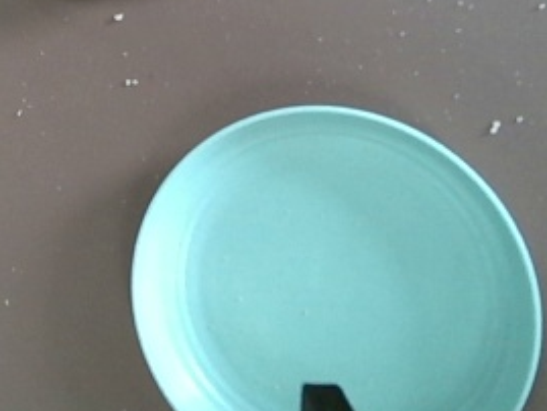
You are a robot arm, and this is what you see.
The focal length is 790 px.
nearer the camera, the point at column 7, row 137 or the point at column 487, row 1: point at column 487, row 1
distance from camera to the point at column 155, row 355 (centimetres): 43.1
measured distance the point at column 155, row 355 to the point at column 487, row 1 (centimetres): 24.5
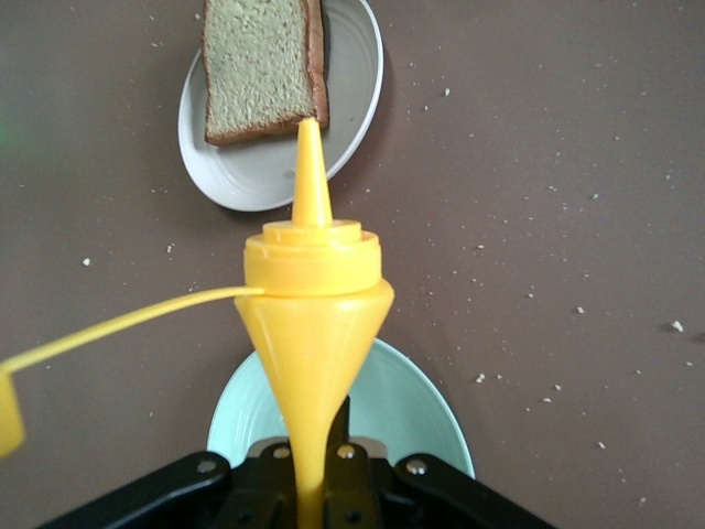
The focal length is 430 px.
nearer the camera, the point at column 496, row 144 or the point at column 355, row 61: point at column 496, row 144
distance from camera to the point at column 435, row 363 (centimetres): 27.7
measured distance the point at column 435, row 363 to the point at column 635, row 402 (centimetres): 11.1
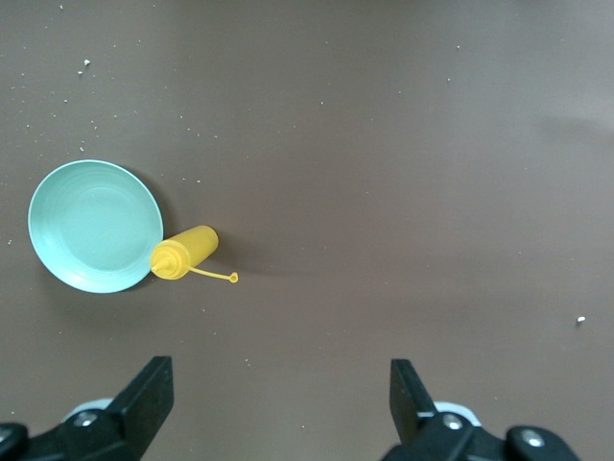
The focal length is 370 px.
distance from camera to the point at column 526, row 153 (centimetres): 55.1
measured distance the point at column 145, row 29 to the point at column 206, row 254 (centimetres): 33.2
